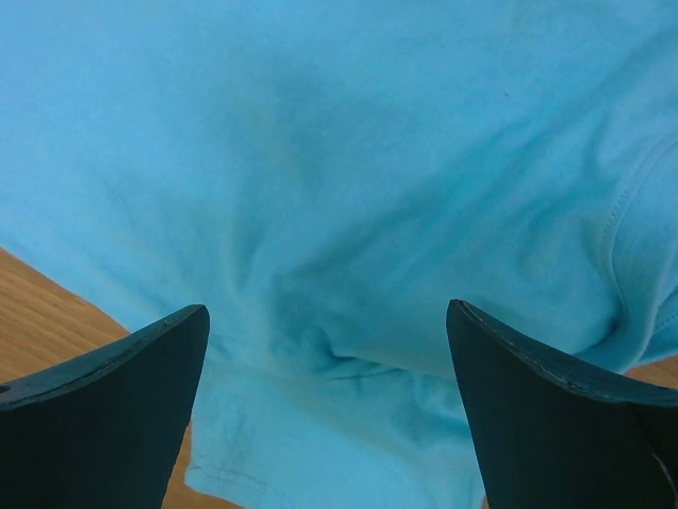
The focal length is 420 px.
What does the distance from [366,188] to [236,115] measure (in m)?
0.07

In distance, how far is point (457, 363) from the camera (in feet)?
0.46

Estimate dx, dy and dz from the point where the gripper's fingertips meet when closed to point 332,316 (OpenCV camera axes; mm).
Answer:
(1, 10, 60)

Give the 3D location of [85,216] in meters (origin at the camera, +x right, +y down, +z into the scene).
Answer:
(-0.132, -0.021, 0.215)

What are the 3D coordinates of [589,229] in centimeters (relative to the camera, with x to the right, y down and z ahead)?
(11.0, -1.2, 18.3)

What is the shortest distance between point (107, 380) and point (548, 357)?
3.71 inches

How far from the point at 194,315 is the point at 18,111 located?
0.531 ft

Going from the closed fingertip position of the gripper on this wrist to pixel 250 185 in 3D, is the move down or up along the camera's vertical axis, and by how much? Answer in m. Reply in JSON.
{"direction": "up", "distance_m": 0.053}

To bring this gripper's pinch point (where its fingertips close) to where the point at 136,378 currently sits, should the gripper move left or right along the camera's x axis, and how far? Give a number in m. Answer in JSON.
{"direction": "left", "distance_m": 0.043}

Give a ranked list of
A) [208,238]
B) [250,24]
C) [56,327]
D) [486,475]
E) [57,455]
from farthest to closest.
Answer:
[56,327]
[208,238]
[250,24]
[486,475]
[57,455]

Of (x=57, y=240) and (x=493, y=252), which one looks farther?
(x=57, y=240)

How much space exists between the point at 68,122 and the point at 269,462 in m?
0.21

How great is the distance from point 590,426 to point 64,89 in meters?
0.24

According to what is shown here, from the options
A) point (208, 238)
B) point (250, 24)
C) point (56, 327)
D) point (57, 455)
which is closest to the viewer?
point (57, 455)

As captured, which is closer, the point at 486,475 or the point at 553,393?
the point at 553,393

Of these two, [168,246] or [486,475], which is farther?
[168,246]

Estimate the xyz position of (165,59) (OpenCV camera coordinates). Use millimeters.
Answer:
(-79, -89, 188)

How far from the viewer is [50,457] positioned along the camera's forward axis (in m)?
0.07

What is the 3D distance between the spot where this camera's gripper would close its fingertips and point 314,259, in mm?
57

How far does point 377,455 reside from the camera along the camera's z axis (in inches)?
9.01

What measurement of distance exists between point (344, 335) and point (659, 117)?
0.17m

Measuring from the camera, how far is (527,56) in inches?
6.67

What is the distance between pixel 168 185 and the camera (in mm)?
203

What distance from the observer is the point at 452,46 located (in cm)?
17.2

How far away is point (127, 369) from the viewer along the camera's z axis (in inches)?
3.69

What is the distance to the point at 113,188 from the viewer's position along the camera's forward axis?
20.8cm

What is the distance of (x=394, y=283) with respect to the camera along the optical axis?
20.1 centimetres
